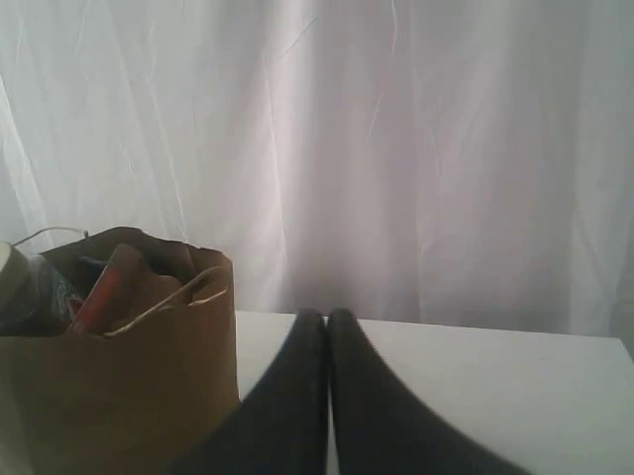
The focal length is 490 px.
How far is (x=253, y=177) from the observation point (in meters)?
0.892

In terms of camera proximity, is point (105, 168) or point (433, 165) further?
point (105, 168)

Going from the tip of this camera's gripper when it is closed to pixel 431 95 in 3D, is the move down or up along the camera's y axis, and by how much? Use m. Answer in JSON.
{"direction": "up", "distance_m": 0.222}

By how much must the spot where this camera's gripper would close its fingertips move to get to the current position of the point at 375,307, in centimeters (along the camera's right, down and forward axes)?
(11.2, 13.9, 80.7)

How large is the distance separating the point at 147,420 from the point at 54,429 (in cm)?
8.7

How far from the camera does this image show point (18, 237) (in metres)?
1.105

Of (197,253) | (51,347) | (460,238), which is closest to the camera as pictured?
(51,347)

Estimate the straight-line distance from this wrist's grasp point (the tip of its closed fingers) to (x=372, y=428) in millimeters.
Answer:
52

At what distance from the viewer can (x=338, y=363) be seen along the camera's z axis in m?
0.090

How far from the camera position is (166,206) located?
96.6 cm

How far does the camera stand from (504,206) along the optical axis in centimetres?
79.9

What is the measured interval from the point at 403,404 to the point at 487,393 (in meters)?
0.658

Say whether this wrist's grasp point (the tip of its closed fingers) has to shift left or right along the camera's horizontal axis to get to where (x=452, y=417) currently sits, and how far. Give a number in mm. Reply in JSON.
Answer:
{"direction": "right", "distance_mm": 171}

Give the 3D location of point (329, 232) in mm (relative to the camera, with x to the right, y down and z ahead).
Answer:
(24, 28, 883)

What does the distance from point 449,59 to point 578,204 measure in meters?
0.301

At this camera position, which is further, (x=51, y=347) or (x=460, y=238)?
(x=460, y=238)

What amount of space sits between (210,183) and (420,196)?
389mm

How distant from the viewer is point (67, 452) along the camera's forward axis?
1.267 feet

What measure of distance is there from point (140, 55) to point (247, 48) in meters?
0.194

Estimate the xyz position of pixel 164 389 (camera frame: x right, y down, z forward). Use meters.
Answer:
(-0.138, 0.158, 0.449)

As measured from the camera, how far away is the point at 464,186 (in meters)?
0.805

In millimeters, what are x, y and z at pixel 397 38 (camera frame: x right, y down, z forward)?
(123, -268, 737)

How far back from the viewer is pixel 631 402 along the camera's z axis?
2.064 feet

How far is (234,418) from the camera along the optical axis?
0.243ft

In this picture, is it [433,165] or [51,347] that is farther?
[433,165]

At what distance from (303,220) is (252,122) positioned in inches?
7.72

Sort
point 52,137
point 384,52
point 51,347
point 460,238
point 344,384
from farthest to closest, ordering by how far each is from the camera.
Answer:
point 52,137, point 460,238, point 384,52, point 51,347, point 344,384
